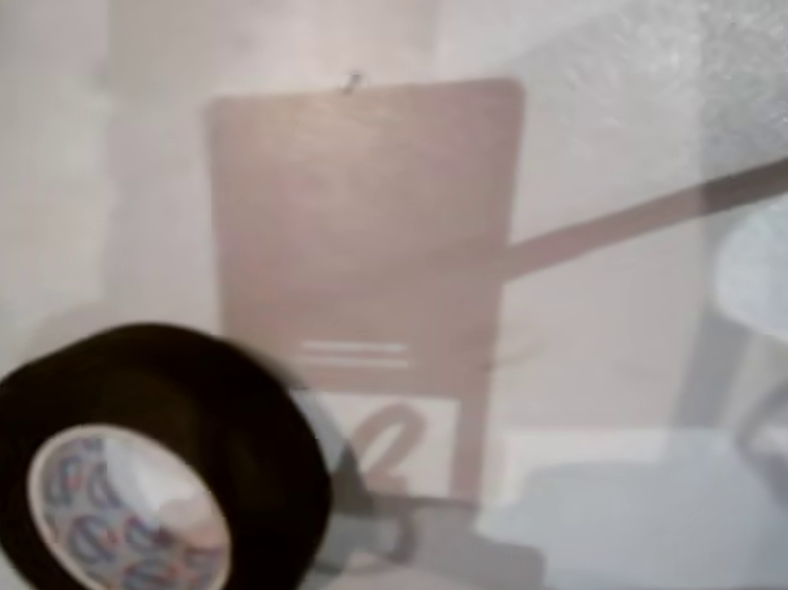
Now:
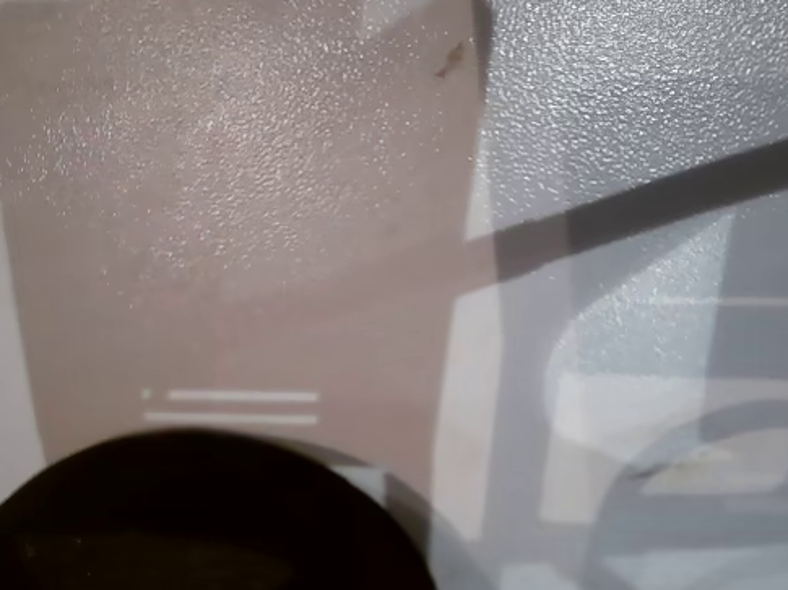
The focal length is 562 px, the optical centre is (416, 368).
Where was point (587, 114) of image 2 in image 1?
moved
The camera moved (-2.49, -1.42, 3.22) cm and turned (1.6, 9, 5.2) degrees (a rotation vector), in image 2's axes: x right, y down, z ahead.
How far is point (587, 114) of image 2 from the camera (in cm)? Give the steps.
In image 1: it moved, so can't triangulate
Depth by eye ≈ 7.3 cm
